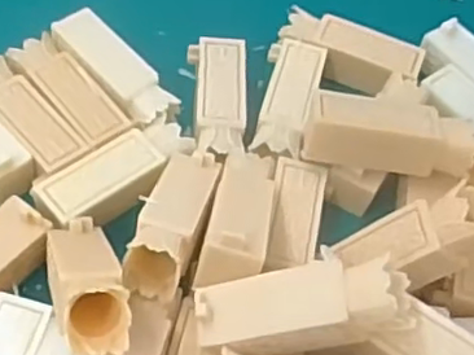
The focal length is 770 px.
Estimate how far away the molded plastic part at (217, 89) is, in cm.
31.9
